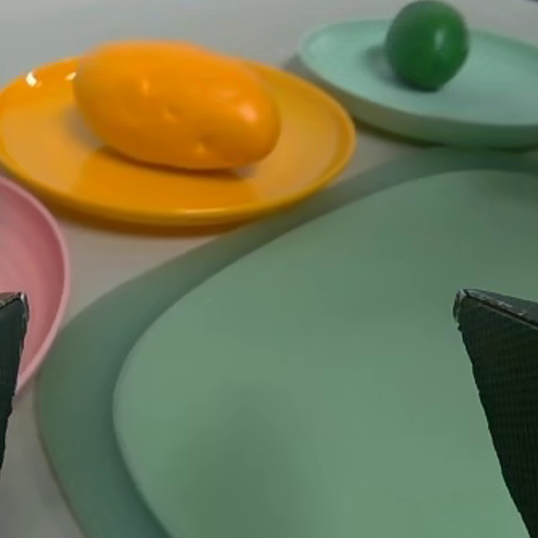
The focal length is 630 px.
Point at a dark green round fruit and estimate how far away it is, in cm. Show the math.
Position in the image: (427, 39)
Edge pixels: (398, 14), (457, 73)
Apparent size = √((457 − 398)² + (73 − 14)²) = 83 px
Actual size ≈ 5.7 cm
Distance = focal length × actual size / apparent size = 630 × 5.7 / 83 = 43.3 cm
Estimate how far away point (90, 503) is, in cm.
17.3
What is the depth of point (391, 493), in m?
0.18
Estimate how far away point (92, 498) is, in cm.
17.3
